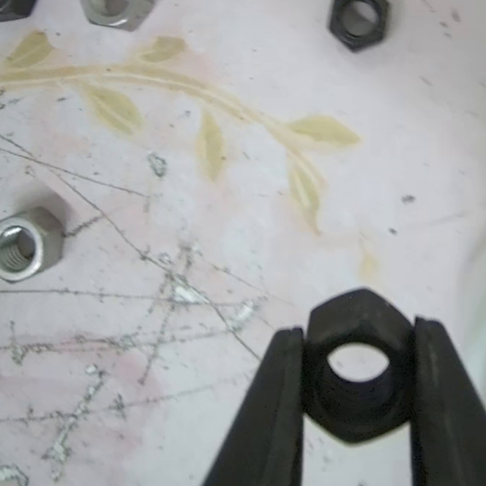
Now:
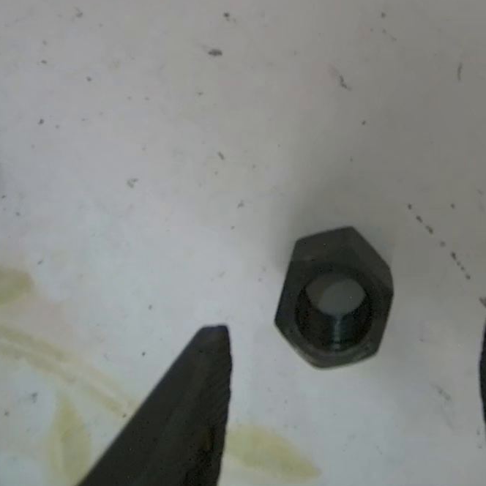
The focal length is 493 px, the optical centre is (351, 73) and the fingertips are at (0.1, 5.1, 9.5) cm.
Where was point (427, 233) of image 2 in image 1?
out of view
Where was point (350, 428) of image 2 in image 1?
[375, 110]
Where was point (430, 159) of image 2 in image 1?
out of view
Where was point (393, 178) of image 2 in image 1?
out of view
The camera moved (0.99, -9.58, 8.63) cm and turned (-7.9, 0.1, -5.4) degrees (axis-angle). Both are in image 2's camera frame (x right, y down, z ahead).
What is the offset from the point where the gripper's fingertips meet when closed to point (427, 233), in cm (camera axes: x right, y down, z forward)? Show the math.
In image 1: out of view, so can't triangulate
Depth ≈ 11.9 cm
Right of the camera ≈ 1.9 cm
Down from the camera ≈ 3.6 cm
Offset = (right, down, depth) − fingertips = (1.9, 3.6, 11.9) − (0.1, 5.1, 9.5) = (1.8, -1.5, 2.4) cm
Between the fingers? no
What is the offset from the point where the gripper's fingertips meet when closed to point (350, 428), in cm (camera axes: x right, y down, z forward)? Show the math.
In image 1: (375, 110)
Lens distortion: small
Corrected for the turn = (375, 110) rotated by (7.9, -0.1, 5.4) degrees = (374, 44)
Shift in y = 44 − 428 = -384 px
Pixels from centre = 44 − 73 = -29 px
Depth = (focal length × move down − pixels from centre × move ahead) ÷ shift = (493 × (-9.58) − (-29) × 8.63) ÷ (-384) = (-4722.94 − (-250.27)) ÷ (-384) = -4472.67 ÷ (-384) = 11.6 cm
Right of the camera ≈ 0.0 cm
Down from the camera ≈ 7.8 cm
Offset = (right, down, depth) − fingertips = (0.0, 7.8, 11.6) − (0.1, 5.1, 9.5) = (-0.1, 2.7, 2.1) cm
Between the fingers? no
